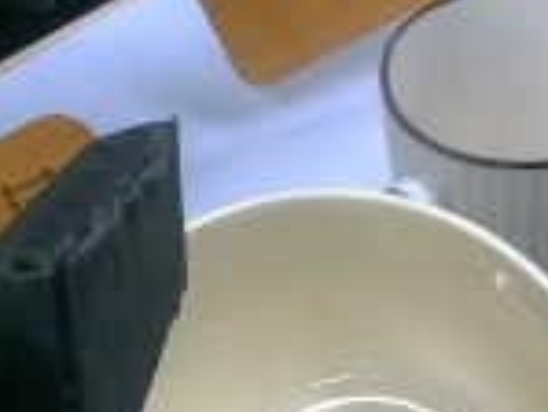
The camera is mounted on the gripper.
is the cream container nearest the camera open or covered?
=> open, no lid
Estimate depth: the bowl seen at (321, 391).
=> 20 centimetres.
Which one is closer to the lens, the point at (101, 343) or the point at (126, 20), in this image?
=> The point at (101, 343).
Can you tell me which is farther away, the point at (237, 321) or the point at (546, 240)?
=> The point at (546, 240).
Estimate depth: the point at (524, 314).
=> 15 centimetres.
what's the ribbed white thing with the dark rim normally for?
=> It looks like a mug, normally used for drinking.
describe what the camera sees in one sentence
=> A dark gripper finger is next to a cream-coloured cup or bowl, with a dark-rimmed ribbed white mug and flat wooden pieces on a pale bluish-white surface behind it.
